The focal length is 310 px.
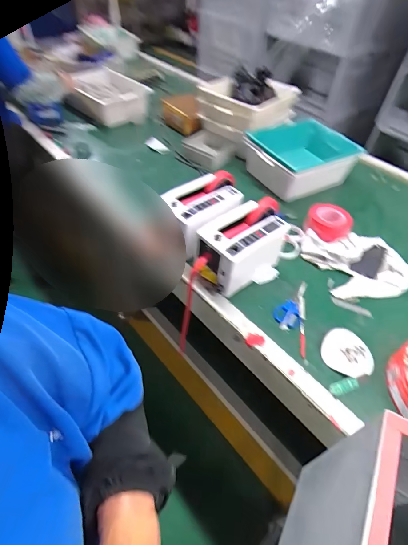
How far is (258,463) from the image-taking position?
3.664 ft

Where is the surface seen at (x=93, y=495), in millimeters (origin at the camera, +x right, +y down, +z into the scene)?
(-106, 212, 296)

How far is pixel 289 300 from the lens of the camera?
820 millimetres

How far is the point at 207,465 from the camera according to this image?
3.697 feet

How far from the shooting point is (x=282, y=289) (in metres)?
0.851

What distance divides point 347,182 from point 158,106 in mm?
910

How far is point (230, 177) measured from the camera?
36.75 inches

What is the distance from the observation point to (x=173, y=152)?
1272mm

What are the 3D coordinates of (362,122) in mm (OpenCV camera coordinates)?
(905, -854, 1768)

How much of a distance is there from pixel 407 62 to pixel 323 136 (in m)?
0.635

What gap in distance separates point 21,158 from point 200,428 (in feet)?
4.232

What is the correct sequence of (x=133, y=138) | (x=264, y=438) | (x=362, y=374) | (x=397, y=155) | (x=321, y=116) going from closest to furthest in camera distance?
(x=362, y=374) → (x=264, y=438) → (x=133, y=138) → (x=397, y=155) → (x=321, y=116)

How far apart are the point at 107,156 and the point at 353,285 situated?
3.434 feet

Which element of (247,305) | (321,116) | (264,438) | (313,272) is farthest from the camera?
(321,116)

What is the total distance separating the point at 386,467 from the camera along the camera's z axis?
29.5 cm

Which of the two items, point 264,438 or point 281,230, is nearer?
point 281,230

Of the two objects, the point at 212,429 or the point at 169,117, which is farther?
the point at 169,117

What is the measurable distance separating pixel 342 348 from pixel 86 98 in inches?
52.57

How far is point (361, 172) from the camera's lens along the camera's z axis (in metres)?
1.175

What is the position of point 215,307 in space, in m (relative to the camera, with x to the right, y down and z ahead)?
(0.030, 0.090, 0.788)

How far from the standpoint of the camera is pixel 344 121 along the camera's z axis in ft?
5.771

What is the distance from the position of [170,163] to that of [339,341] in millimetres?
910

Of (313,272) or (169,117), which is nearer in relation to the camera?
(313,272)
